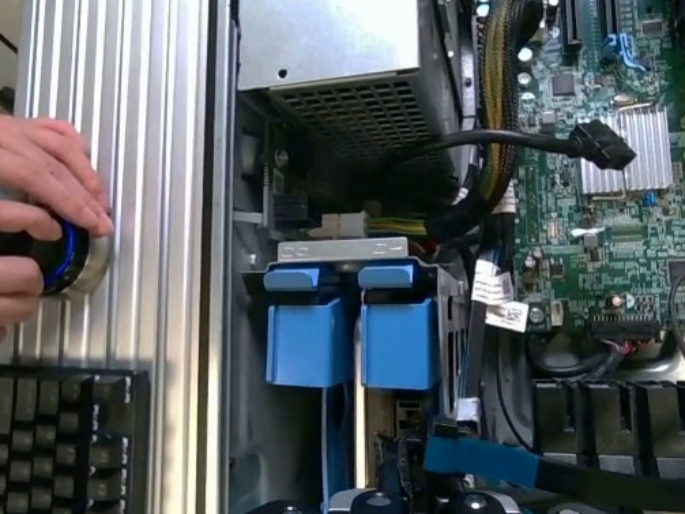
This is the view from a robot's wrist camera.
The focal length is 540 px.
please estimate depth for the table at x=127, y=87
It's roughly 41.2 cm from the lens.
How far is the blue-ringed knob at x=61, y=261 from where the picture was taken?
About 37.3 cm from the camera.
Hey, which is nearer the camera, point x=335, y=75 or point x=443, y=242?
That's point x=335, y=75.
